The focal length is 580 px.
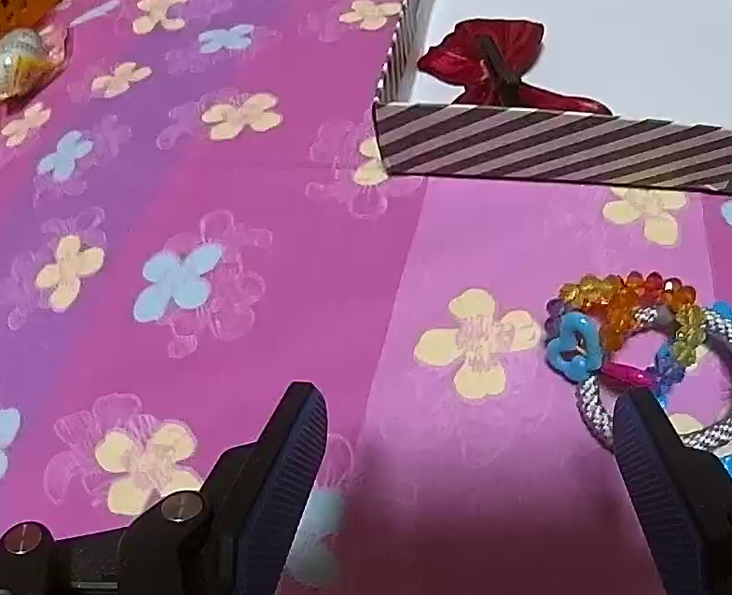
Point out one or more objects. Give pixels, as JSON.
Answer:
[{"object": "beaded bracelets", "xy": [660, 369]}]

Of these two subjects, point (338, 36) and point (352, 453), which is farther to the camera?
point (338, 36)

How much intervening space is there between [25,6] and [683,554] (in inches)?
22.71

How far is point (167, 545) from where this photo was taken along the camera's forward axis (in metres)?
0.073

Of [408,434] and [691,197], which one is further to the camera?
[691,197]

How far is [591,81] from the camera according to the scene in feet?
0.830

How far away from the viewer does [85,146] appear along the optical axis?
0.951 feet

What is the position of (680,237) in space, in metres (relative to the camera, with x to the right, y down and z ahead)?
(0.121, -0.022, 0.198)

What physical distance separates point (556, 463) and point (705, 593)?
0.334 feet

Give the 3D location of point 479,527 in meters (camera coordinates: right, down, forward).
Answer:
(0.031, 0.067, 0.154)

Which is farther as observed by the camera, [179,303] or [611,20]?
[611,20]

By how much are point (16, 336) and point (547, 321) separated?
220 mm

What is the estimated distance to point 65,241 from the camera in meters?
0.248

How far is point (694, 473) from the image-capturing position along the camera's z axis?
7.9 centimetres

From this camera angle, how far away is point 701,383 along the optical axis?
0.164 m

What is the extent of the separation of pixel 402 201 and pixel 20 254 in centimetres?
19.1

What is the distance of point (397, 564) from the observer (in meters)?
0.152

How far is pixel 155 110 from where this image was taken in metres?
0.296
